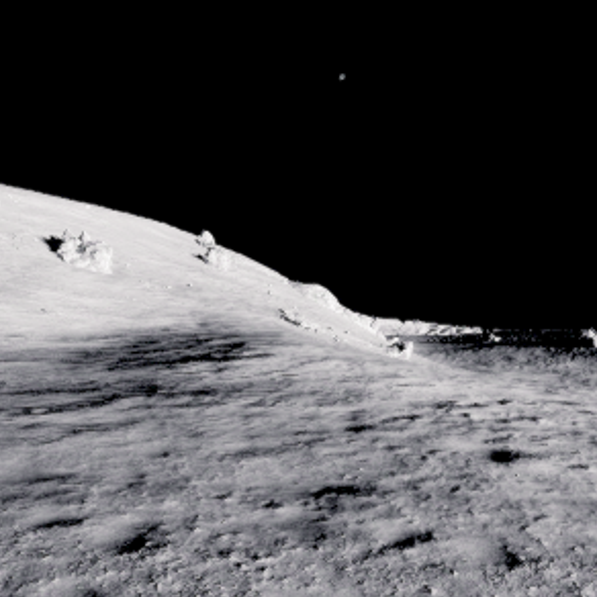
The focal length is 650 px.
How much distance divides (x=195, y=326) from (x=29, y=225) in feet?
101

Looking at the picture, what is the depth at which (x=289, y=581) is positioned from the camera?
20.8 feet

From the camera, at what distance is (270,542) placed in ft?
24.0

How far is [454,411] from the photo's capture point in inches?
708

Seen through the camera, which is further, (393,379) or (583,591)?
(393,379)

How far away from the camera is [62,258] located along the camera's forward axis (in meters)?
58.3

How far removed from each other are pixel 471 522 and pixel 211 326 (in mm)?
38957

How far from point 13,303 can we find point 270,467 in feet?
118

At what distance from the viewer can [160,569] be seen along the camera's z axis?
6.32 meters

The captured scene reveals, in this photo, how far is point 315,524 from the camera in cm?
808

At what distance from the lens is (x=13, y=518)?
734 cm

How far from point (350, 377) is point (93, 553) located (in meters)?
17.3

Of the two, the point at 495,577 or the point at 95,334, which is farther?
the point at 95,334

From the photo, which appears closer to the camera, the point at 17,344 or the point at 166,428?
the point at 166,428

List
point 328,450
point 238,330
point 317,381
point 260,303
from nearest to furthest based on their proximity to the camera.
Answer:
point 328,450 < point 317,381 < point 238,330 < point 260,303

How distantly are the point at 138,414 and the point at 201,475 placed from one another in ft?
17.0

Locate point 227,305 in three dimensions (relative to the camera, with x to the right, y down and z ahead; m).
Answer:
(-6.71, 0.75, 59.65)

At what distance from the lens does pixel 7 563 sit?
6106mm

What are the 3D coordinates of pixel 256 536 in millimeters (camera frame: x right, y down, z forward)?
(-511, 2728, 7487)

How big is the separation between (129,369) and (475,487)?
52.1 feet

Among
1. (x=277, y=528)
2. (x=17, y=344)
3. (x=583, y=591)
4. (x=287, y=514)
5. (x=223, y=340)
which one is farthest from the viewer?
(x=223, y=340)

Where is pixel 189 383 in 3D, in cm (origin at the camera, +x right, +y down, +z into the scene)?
(-349, 268, 2022)

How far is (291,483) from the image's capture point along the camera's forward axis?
9839 millimetres
